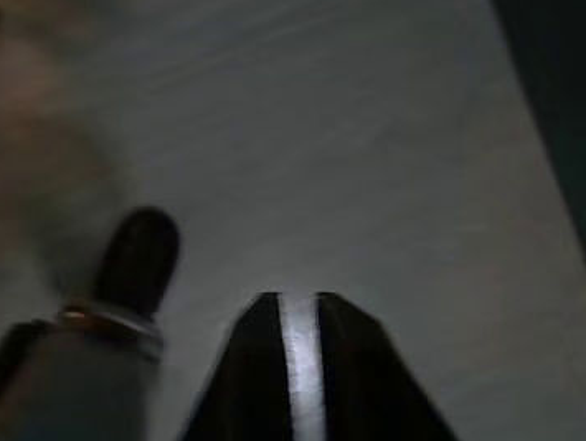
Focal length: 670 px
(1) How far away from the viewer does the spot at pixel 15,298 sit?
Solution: 62.5 centimetres
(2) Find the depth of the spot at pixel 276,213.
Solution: 65.2 centimetres
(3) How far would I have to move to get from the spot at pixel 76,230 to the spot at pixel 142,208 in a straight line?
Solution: 6.7 centimetres
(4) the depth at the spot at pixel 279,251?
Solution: 65.4 centimetres
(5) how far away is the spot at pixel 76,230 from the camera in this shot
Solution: 62.8 centimetres
